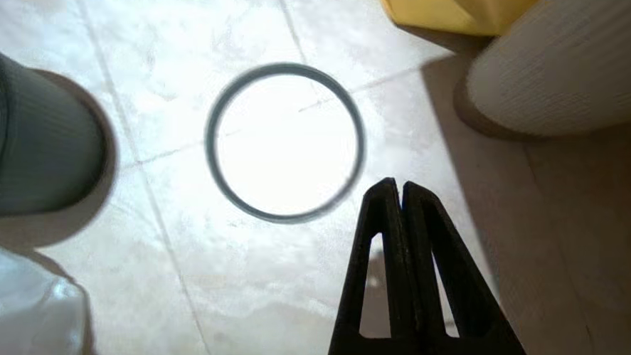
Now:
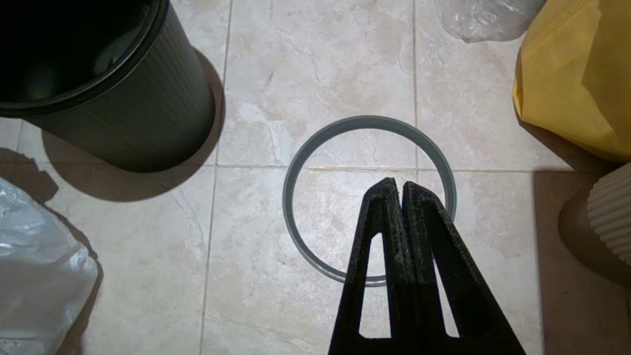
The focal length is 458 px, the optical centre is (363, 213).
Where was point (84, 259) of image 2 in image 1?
[66, 287]
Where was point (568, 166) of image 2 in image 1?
[448, 52]
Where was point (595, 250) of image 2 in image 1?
[487, 124]
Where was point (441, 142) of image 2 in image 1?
[331, 69]
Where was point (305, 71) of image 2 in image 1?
[181, 42]
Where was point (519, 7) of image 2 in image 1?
out of view
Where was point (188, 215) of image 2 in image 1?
[135, 216]
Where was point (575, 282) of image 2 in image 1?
[481, 152]
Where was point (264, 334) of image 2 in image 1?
[243, 288]
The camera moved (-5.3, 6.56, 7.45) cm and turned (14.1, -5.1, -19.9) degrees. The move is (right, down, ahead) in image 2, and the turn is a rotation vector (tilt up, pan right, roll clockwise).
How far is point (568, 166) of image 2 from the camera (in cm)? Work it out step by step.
In image 1: (448, 52)
Lens distortion: small
With the camera's turn undone = (448, 52) rotated by (-14.1, 5.1, 19.9) degrees = (516, 210)
Disparity in x = 516 - 568 = -52 px
Pixels from centre = 516 - 363 = 153 px
Depth = (focal length * move right - pixels from centre * move ahead) / disparity = (458 * (-5.3) - 153 * 7.45) / (-52) = (-2427.4 - 1139.85) / (-52) = -3567.25 / (-52) = 68.6 cm
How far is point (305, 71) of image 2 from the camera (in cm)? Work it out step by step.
In image 1: (181, 42)
Lens distortion: small
With the camera's turn undone = (181, 42) rotated by (-14.1, 5.1, 19.9) degrees = (280, 123)
Disparity in y = 123 - 71 = 52 px
Pixels from centre = 123 - 213 = -90 px
Depth = (focal length * move down - pixels from centre * move ahead) / disparity = (458 * 6.56 - (-90) * 7.45) / 52 = (3004.48 - (-670.5)) / 52 = 3674.98 / 52 = 70.7 cm
